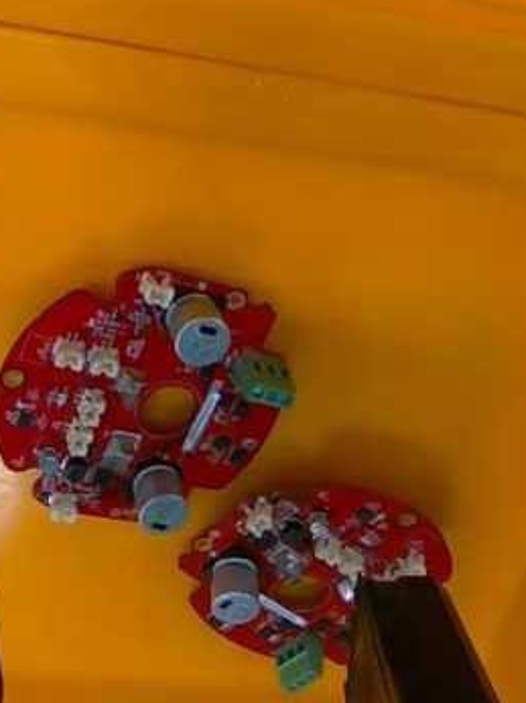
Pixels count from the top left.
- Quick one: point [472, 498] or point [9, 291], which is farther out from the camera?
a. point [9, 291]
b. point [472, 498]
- b
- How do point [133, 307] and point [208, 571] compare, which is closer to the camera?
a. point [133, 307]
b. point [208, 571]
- a
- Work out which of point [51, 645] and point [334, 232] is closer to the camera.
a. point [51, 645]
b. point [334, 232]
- b
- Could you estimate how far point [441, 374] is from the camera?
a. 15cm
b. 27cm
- b
